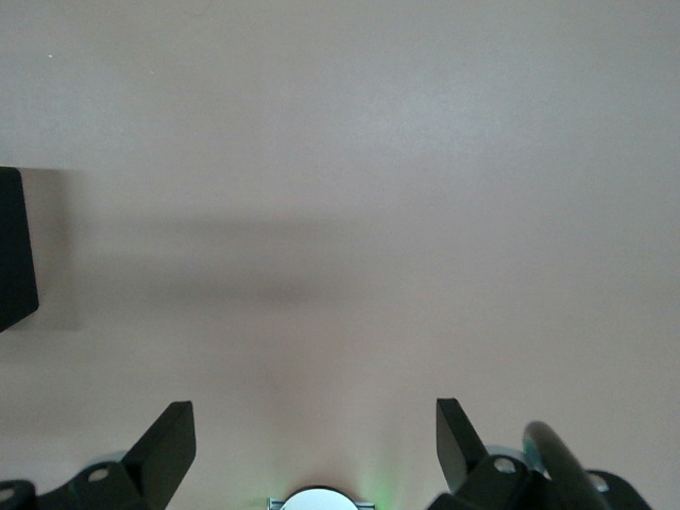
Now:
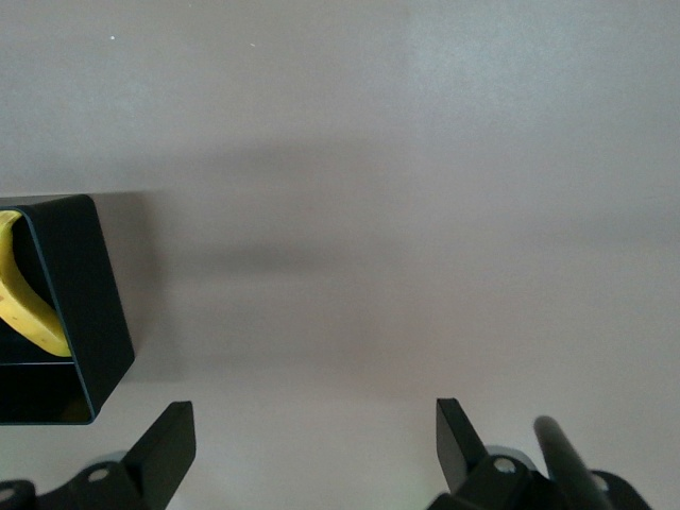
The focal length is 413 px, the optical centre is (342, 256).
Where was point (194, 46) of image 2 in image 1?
[110, 68]
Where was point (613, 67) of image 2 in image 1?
[396, 111]
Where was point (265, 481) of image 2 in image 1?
[140, 429]
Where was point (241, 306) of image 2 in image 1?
[130, 267]
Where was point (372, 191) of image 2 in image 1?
[232, 183]
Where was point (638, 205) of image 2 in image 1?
[421, 209]
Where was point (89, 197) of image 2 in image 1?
[17, 170]
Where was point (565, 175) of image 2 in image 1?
[369, 183]
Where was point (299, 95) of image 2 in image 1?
[182, 109]
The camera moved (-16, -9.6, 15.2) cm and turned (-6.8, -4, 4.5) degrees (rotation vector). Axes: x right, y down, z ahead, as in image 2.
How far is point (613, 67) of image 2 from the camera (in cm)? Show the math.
Same point in image 1: (396, 111)
Lens distortion: small
Corrected for the turn = (396, 111) rotated by (6.8, 4, -4.5) degrees = (415, 46)
Shift in x = 415 - 613 = -198 px
Pixels from centre = 415 - 342 = 73 px
Depth = (focal length · move right - pixels from centre · move ahead) / shift = (413 · (-16) - 73 · 15.2) / (-198) = (-6608 - 1109.6) / (-198) = -7717.6 / (-198) = 39.0 cm
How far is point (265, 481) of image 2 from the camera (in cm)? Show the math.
Same point in image 1: (140, 429)
Lens distortion: small
Corrected for the turn = (140, 429) rotated by (6.8, 4, -4.5) degrees = (193, 383)
Shift in y = 383 - 481 = -98 px
Pixels from centre = 383 - 256 = 127 px
Depth = (focal length · move down - pixels from centre · move ahead) / shift = (413 · (-9.6) - 127 · 15.2) / (-98) = (-3964.8 - 1930.4) / (-98) = -5895.2 / (-98) = 60.2 cm
